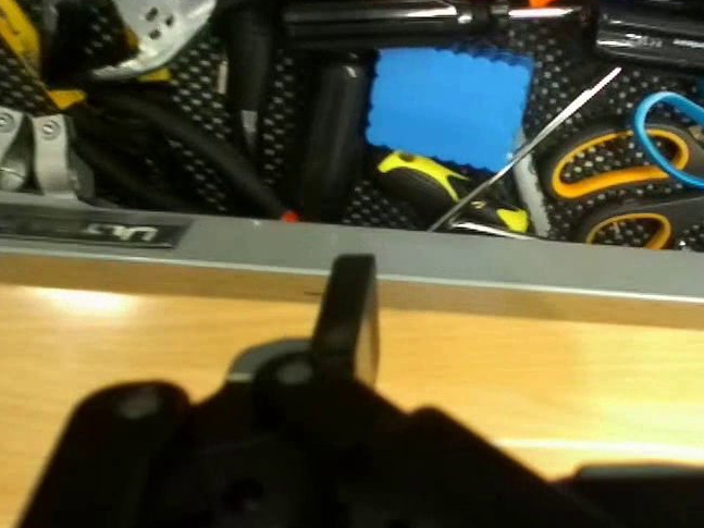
Tell me whether point (601, 45) is closer to the camera than point (82, 442).
Answer: no
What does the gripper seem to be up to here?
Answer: It seems to be working at an open tool drawer, though it's not clear whether it is opening it, closing it or reaching for something.
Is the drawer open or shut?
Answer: Open
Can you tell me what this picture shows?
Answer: A dark gripper is held over a light wooden surface beside a drawer of hand tools, with scissors and a blue cloth with scalloped edges among them.
